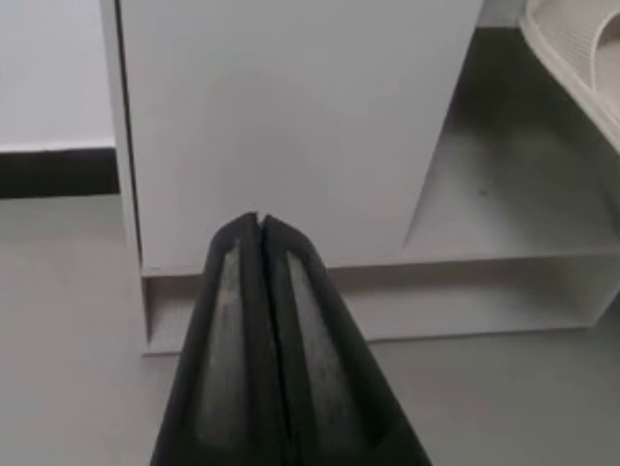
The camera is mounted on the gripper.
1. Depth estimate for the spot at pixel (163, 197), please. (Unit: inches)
18.2
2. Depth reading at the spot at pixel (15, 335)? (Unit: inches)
23.2
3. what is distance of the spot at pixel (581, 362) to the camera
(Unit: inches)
26.8
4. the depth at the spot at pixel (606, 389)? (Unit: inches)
26.2
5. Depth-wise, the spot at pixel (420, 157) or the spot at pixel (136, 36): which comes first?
spot at pixel (136, 36)
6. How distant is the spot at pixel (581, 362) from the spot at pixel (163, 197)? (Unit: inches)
17.5
